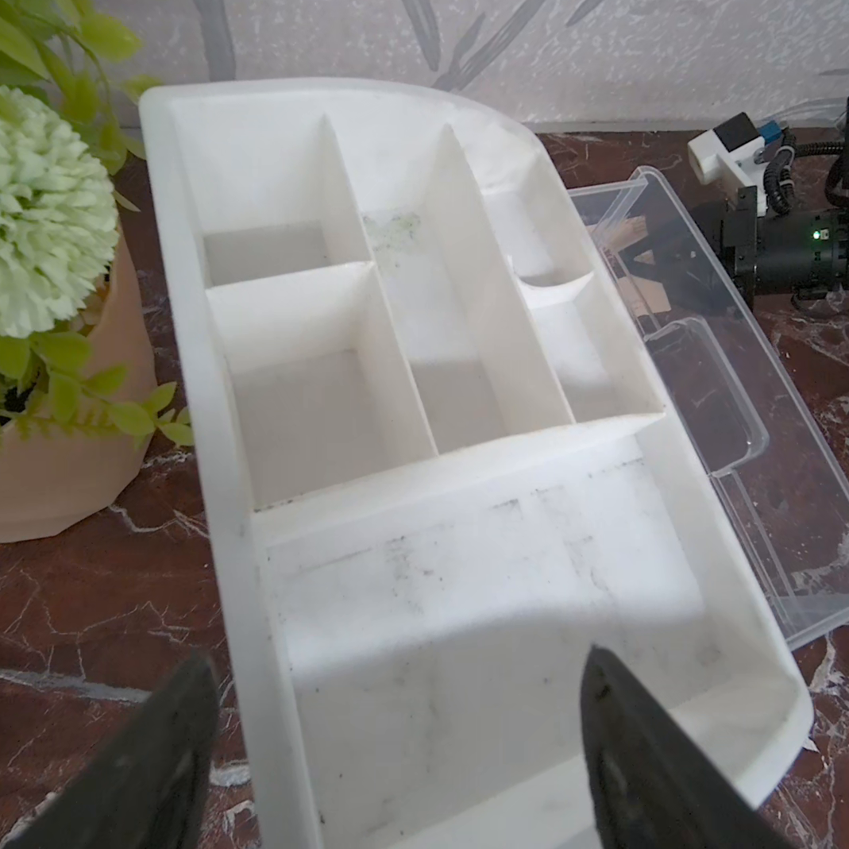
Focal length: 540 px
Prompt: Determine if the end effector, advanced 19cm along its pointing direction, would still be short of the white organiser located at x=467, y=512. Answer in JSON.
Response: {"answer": false}

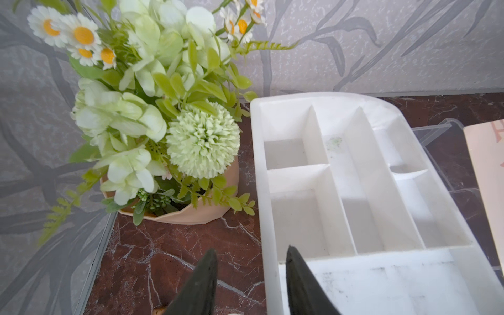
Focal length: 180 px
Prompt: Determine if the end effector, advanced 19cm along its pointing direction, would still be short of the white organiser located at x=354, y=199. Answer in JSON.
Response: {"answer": false}

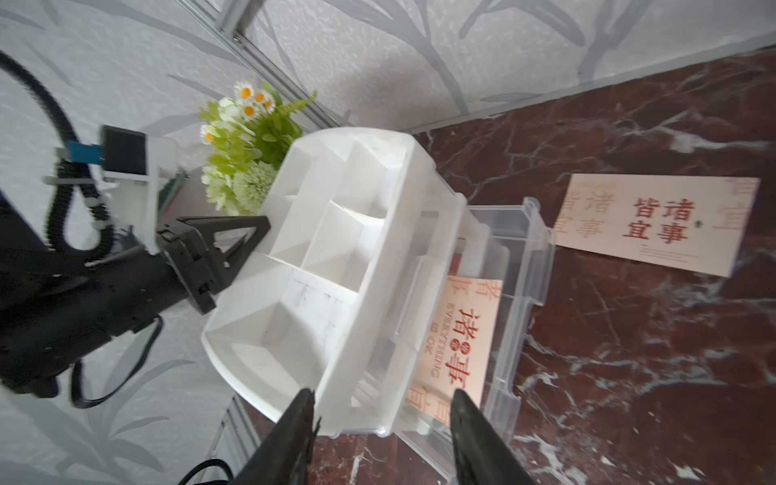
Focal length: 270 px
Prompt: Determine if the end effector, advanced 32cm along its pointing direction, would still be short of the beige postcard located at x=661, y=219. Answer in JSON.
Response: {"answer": false}

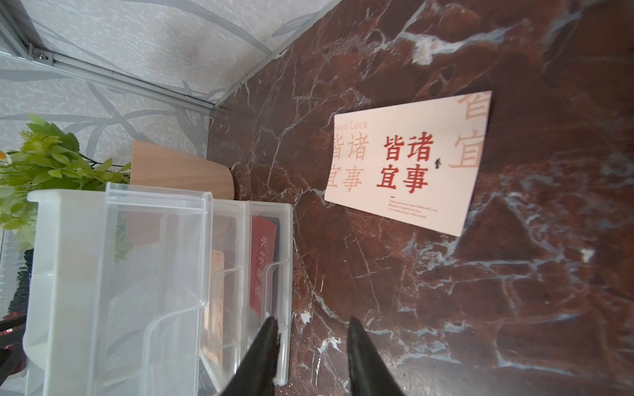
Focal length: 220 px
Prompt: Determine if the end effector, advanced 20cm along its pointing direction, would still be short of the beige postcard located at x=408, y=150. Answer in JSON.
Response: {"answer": false}

